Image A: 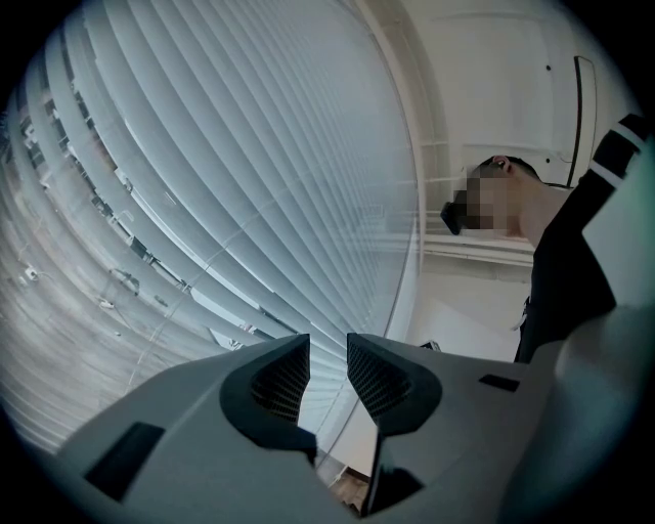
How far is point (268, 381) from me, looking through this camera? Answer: 0.058 metres
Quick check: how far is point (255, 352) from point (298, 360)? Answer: 0.030 metres
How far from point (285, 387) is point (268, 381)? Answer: 0.019 metres
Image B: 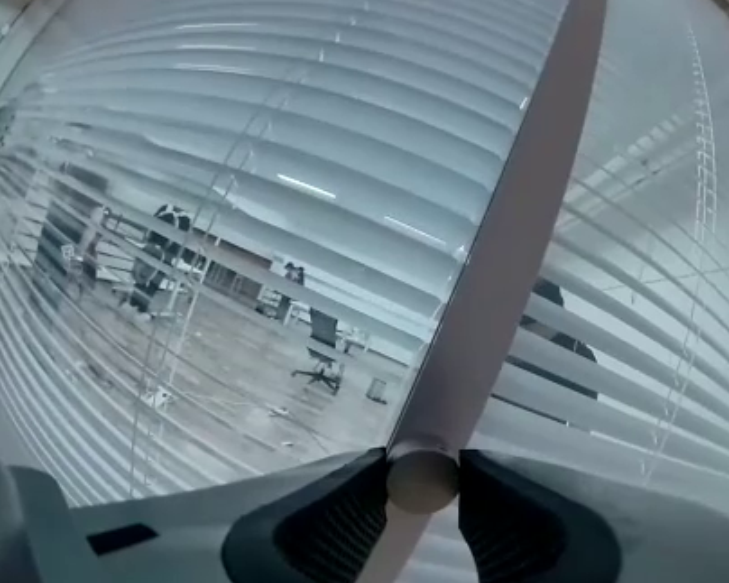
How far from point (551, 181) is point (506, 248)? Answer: 0.045 metres
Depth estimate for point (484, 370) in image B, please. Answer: 0.113 metres
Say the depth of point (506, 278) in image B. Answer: 0.108 metres
